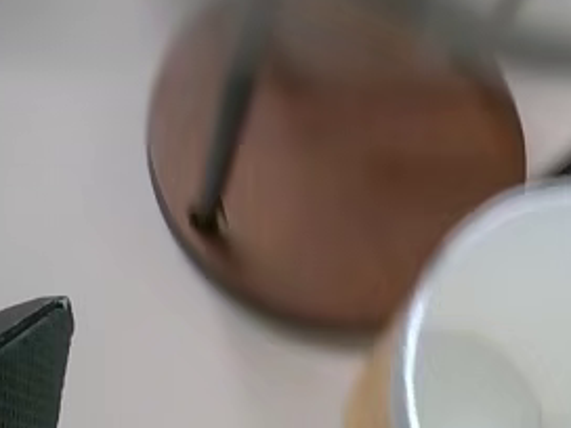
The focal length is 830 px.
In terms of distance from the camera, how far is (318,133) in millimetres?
237

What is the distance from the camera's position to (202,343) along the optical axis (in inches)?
8.53

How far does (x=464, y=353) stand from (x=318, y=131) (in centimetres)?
7.4

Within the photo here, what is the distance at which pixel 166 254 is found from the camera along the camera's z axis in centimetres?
22.2

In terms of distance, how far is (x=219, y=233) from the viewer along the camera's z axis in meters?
0.221

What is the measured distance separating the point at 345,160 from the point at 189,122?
45 mm

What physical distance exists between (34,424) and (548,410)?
166mm

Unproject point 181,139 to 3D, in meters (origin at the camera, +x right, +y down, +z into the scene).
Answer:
(-0.029, -0.020, 0.229)

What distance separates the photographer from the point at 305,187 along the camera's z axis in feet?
0.756

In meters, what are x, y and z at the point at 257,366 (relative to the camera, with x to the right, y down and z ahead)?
(-0.008, 0.040, 0.218)

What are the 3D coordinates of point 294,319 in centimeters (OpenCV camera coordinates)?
(0.2, 2.8, 22.2)

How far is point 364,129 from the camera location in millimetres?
240

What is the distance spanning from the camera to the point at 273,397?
21.6 centimetres

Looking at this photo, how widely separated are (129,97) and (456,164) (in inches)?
3.77

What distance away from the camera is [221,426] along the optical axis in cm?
21.1

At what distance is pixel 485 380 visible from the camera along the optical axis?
224 mm
